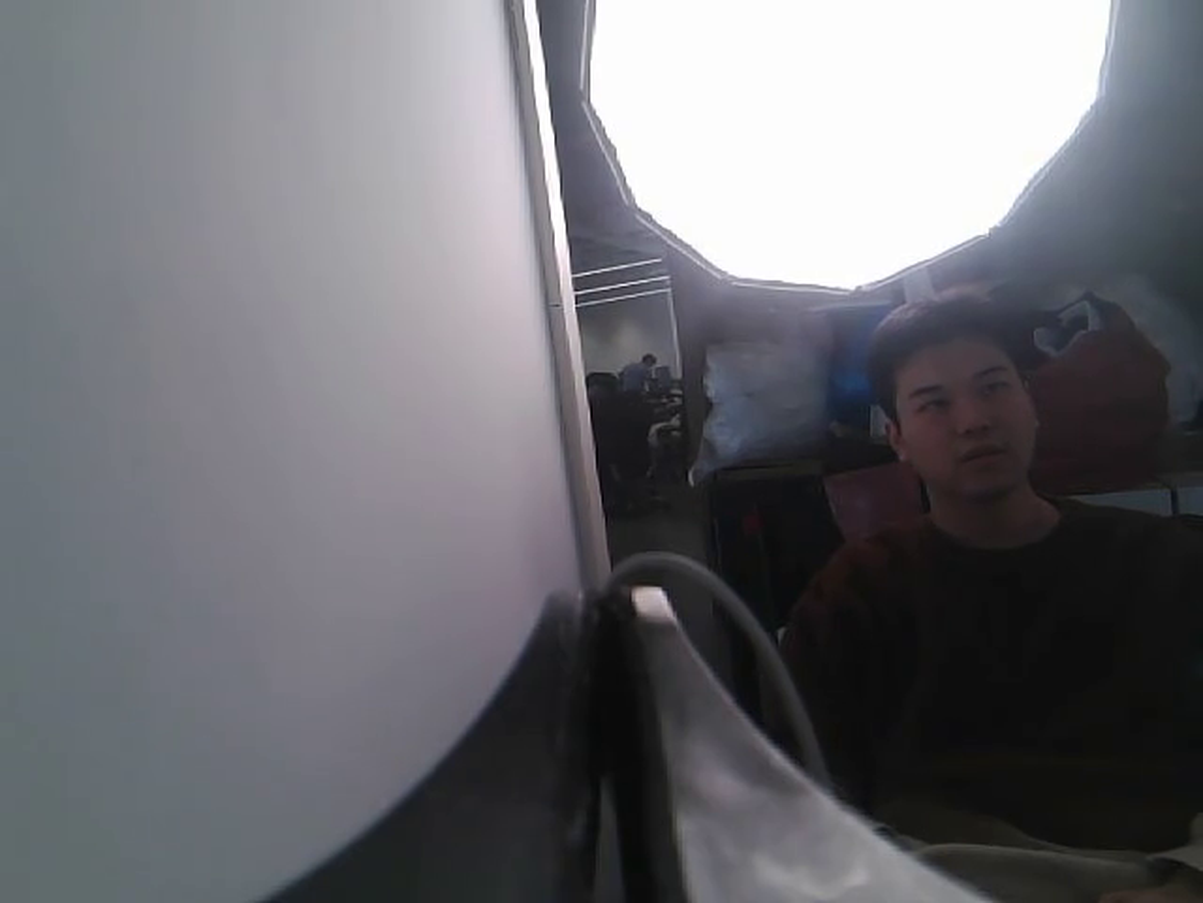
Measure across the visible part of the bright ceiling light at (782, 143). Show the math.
Actual size: about 74.5 cm
Edges: (613, 143), (1061, 143)
Size in pixels = 1061 - 613 = 448 px
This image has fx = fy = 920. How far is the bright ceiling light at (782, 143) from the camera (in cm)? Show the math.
Depth = focal length * actual size / size in pixels = 920 * 74.5 / 448 = 153.0 cm
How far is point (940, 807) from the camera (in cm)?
107.1
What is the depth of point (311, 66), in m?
0.89
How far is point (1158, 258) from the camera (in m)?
3.66
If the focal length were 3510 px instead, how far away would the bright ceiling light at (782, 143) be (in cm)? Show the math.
Depth = focal length * actual size / size in pixels = 3510 * 74.5 / 448 = 583.7 cm
